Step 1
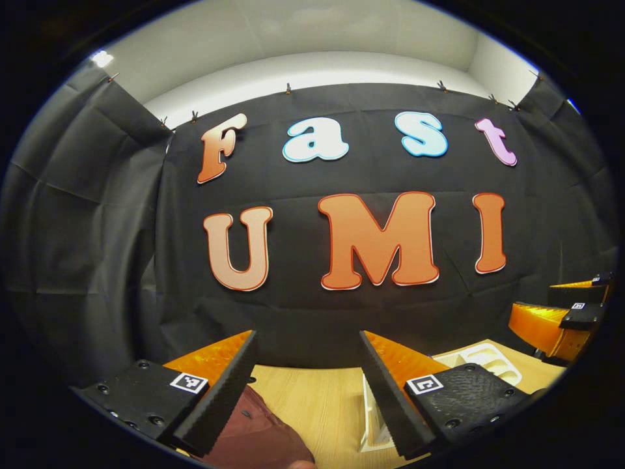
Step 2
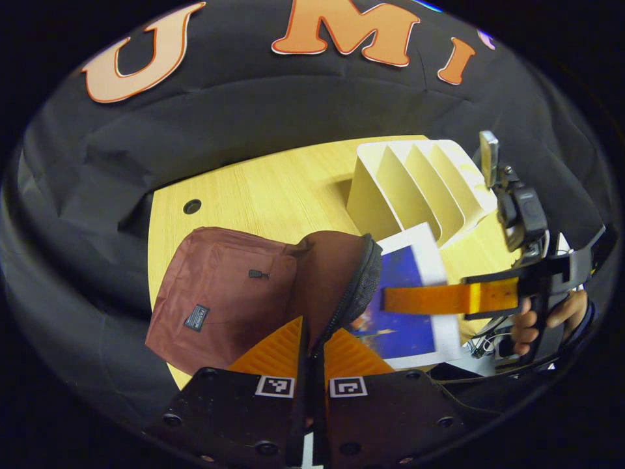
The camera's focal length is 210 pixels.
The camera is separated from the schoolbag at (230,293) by 0.31 m.
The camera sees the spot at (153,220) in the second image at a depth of 0.49 m.
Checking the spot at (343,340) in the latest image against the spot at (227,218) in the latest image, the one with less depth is the spot at (343,340) in the latest image.
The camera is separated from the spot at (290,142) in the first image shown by 0.71 m.
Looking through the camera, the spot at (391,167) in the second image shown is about 0.41 m away.
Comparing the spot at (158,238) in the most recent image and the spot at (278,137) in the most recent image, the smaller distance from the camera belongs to the spot at (158,238) in the most recent image.
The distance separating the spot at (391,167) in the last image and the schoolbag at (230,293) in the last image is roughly 0.42 m.
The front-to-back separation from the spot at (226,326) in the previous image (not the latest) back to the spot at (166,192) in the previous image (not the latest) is 0.11 m.
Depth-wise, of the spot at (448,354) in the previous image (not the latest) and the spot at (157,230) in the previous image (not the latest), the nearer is the spot at (448,354) in the previous image (not the latest).
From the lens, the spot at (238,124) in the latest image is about 0.45 m away.
